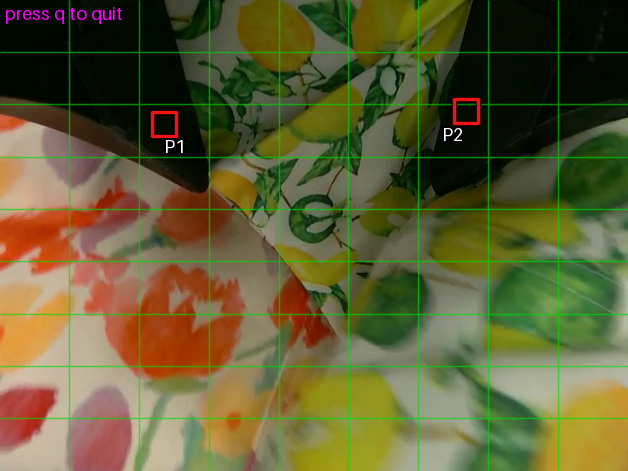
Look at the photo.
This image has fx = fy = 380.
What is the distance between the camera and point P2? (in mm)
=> about 113 mm
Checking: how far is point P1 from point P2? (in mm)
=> about 89 mm
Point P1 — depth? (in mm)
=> about 110 mm
